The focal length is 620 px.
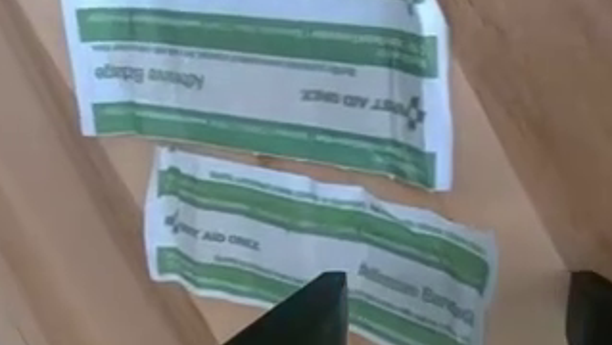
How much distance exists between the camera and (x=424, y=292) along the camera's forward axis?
4.67 inches

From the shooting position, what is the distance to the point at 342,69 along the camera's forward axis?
0.11m

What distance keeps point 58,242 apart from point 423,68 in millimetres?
118

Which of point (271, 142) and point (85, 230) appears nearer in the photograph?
point (271, 142)

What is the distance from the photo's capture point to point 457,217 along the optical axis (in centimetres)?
11.0

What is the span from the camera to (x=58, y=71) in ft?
0.51

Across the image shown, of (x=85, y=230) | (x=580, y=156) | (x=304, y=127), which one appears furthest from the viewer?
(x=85, y=230)

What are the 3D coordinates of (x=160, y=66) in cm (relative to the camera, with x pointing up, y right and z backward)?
(2.2, -3.0, -13.8)

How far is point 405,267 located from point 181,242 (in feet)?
0.19

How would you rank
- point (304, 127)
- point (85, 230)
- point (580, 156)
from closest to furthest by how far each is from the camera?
1. point (580, 156)
2. point (304, 127)
3. point (85, 230)

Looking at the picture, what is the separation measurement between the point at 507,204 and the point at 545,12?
0.108 feet

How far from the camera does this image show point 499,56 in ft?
0.32

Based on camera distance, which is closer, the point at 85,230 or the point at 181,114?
the point at 181,114

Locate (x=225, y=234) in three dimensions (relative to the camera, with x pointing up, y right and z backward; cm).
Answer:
(-1.4, -1.7, -14.3)

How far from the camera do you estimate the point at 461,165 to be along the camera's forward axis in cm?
10.7

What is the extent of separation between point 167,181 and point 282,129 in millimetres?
36

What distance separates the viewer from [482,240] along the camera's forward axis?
0.358 feet

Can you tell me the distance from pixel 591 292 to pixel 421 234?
0.04m

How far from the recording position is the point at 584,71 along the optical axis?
0.09 metres

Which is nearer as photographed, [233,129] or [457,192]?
[457,192]

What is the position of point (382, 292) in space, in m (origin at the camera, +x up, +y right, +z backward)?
(-0.024, 0.016, -0.124)

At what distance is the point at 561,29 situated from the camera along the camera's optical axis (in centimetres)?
9.1

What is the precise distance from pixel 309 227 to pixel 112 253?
64mm
